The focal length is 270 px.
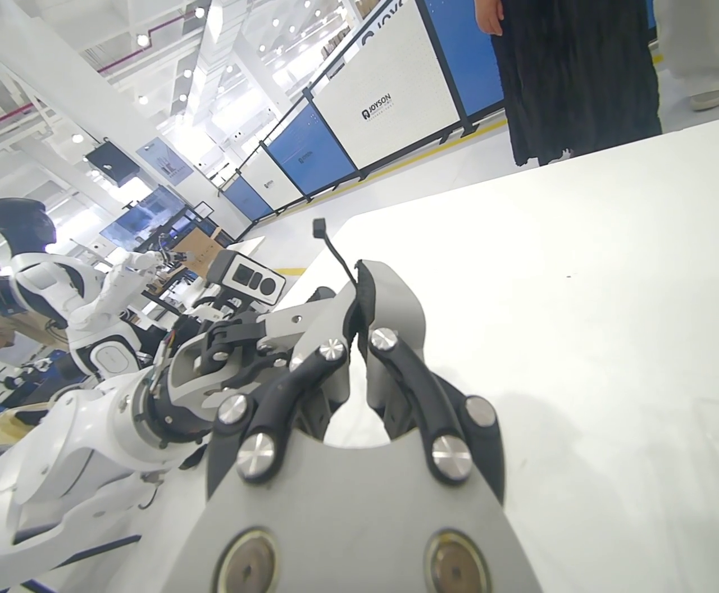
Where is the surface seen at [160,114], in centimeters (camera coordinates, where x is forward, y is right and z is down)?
(422.2, -344.6, -287.1)

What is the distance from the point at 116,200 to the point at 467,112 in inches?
201.54

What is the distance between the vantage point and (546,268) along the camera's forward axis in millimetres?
279

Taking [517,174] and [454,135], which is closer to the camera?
[517,174]

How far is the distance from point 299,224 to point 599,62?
293.2cm

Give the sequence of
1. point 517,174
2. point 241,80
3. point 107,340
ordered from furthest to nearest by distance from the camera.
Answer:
point 241,80
point 107,340
point 517,174

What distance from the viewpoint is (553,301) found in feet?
0.827

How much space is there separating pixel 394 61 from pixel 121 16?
397.8cm

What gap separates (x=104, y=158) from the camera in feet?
12.290

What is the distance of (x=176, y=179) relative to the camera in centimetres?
426.5

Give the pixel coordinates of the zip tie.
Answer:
(336,252)

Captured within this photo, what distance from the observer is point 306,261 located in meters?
2.374

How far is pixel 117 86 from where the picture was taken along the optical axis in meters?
3.665

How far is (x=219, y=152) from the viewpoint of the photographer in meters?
4.582

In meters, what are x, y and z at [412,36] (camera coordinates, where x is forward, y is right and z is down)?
(1.840, 0.350, -1.806)

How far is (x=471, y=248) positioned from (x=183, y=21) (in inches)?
227.04

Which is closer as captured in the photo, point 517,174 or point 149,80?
point 517,174

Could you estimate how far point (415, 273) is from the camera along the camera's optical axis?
0.404 meters
